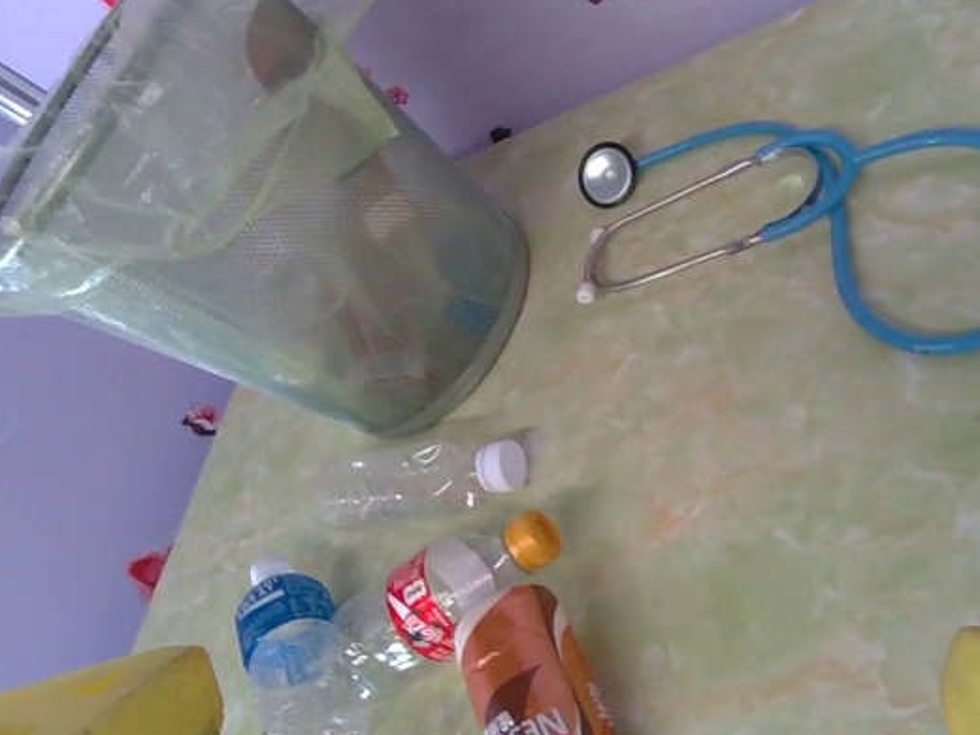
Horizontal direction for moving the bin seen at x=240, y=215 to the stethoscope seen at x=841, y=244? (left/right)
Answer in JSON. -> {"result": "right"}
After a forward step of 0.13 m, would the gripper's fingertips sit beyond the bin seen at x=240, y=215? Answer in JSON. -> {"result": false}
